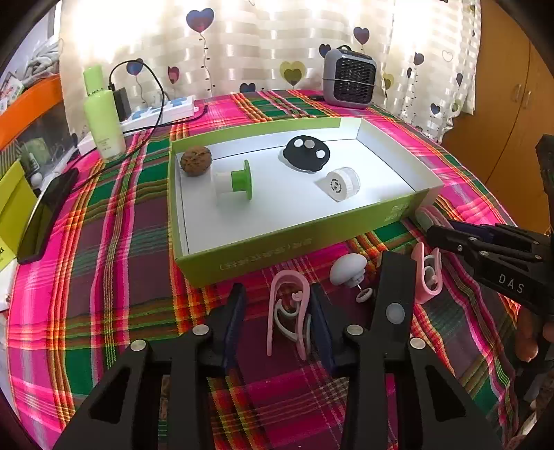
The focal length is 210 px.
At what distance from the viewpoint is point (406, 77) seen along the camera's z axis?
0.477 metres

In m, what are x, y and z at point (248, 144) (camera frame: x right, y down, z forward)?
(-0.031, -0.099, 0.217)

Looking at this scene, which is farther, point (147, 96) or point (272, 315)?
point (147, 96)

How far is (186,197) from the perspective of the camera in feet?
0.585

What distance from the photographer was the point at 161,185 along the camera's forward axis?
193mm

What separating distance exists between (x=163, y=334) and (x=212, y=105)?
418mm

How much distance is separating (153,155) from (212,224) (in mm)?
163

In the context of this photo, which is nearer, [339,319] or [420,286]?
[339,319]

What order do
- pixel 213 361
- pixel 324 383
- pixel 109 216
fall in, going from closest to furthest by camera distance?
pixel 213 361
pixel 324 383
pixel 109 216

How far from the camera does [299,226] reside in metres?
0.119

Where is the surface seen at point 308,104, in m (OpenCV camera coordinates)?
(0.065, -0.267, 0.375)

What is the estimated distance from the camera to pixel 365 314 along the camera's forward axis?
4.75 inches

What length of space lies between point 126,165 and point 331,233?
0.268m

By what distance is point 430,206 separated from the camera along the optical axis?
0.166 m

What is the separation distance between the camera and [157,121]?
0.912ft

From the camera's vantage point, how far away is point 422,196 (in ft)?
0.514

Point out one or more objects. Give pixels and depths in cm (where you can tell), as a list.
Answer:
- phone [45, 215]
- white knob [348, 273]: 11.8 cm
- pink clip [289, 312]: 11.8 cm
- walnut [196, 161]: 18.3 cm
- power strip [159, 111]: 29.5 cm
- white round cap [341, 183]: 16.9 cm

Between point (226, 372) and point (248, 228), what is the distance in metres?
0.110
